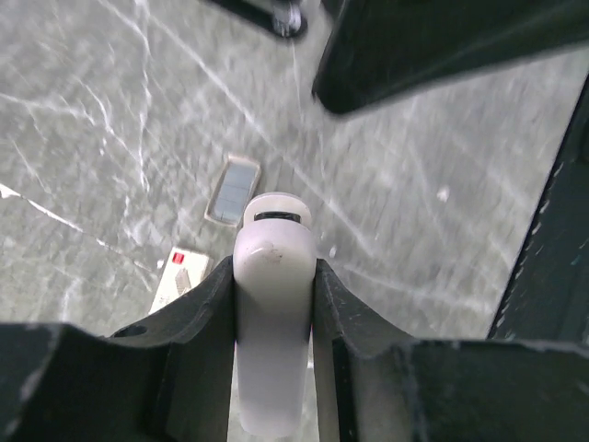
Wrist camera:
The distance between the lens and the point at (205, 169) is 0.318 m.
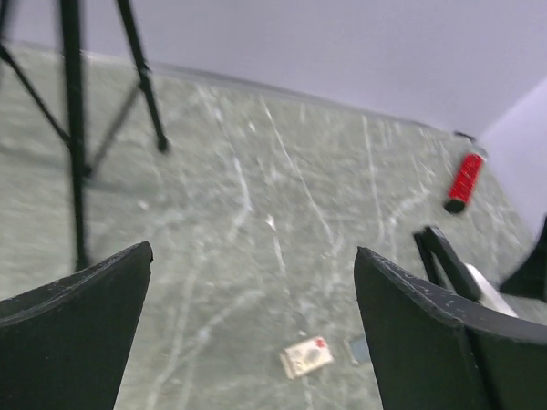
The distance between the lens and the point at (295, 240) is 0.518 m.
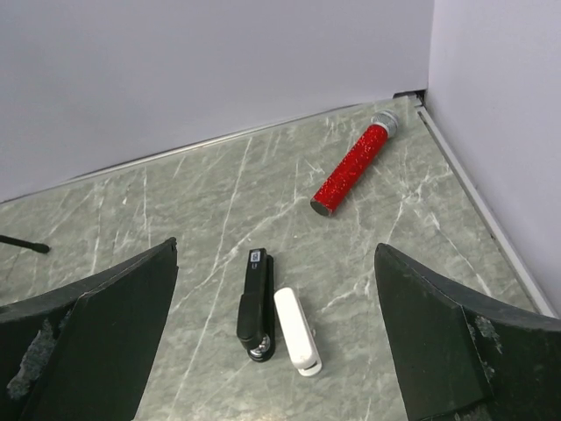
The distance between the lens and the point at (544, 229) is 0.415 m.
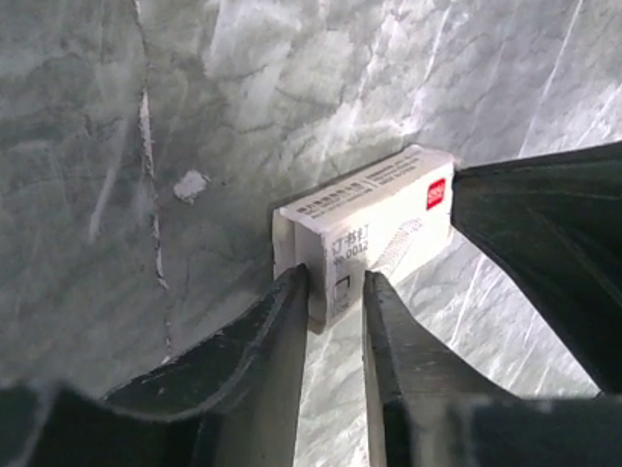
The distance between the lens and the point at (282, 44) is 0.131 m.
